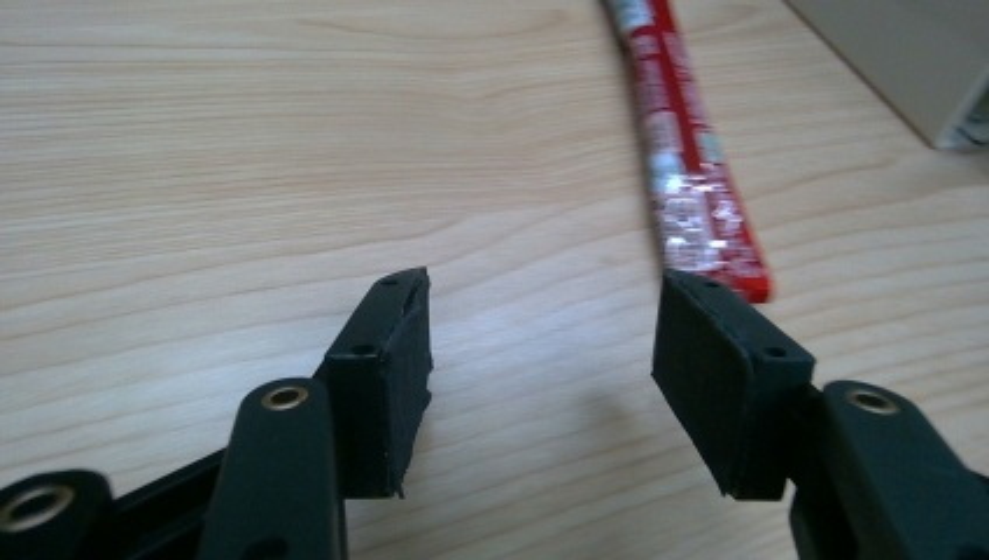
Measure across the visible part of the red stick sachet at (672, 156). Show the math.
Actual span ≈ 2.3 cm
Edge pixels: (643, 167), (718, 139)
Apparent span = √((718 − 643)² + (167 − 139)²) = 80 px
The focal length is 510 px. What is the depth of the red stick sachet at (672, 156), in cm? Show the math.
Distance = focal length × actual span / apparent span = 510 × 2.3 / 80 = 14.7 cm
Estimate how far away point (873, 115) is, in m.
0.190
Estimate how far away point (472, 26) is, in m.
0.186
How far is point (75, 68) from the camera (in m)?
0.149
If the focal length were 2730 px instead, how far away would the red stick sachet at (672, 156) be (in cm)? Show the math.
Distance = focal length × actual span / apparent span = 2730 × 2.3 / 80 = 78.5 cm
